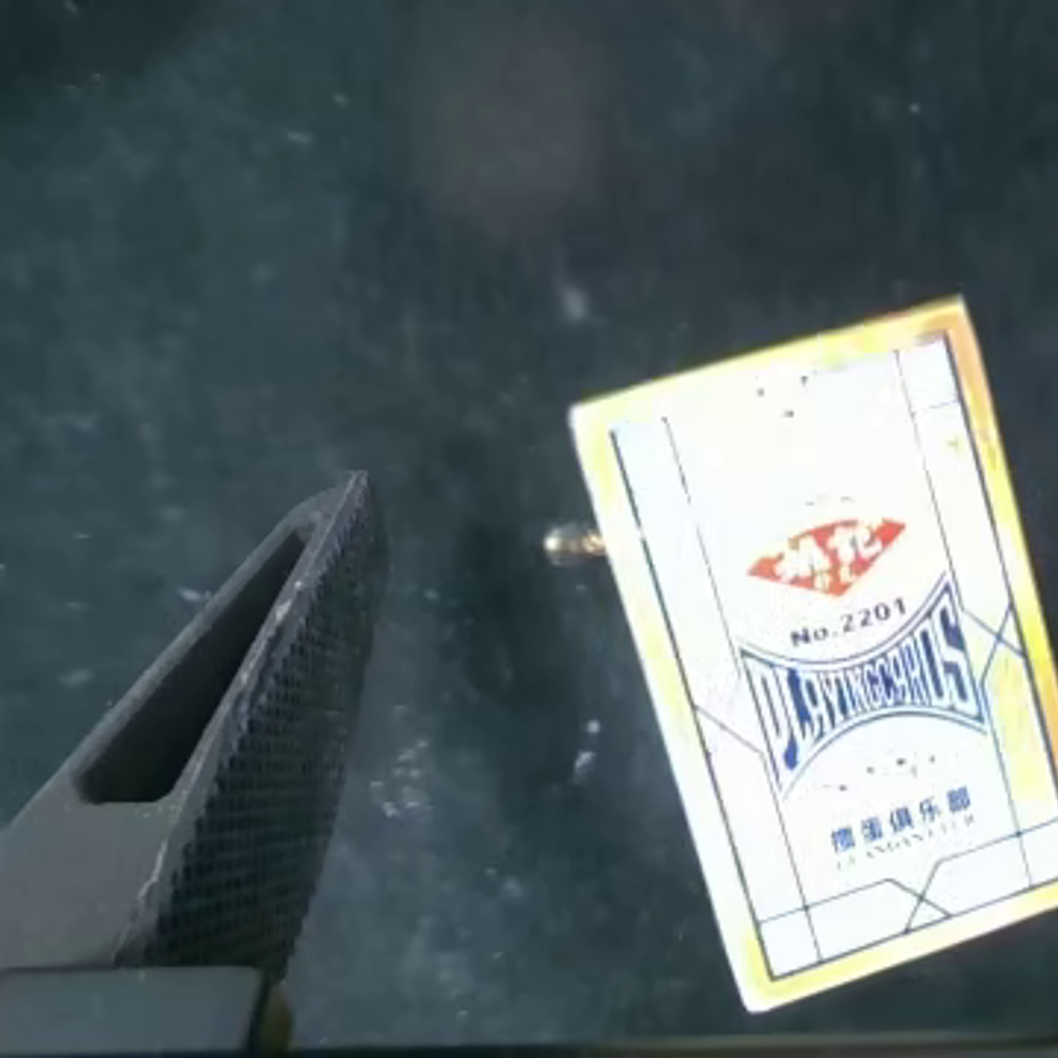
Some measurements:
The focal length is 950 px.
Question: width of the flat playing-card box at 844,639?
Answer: 6.1cm

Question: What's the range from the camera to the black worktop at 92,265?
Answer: 14.1cm

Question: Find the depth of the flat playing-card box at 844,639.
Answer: 14.1cm

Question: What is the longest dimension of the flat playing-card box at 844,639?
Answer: 9.6cm

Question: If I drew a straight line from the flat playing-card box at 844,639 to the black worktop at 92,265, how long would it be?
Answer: 12.5cm

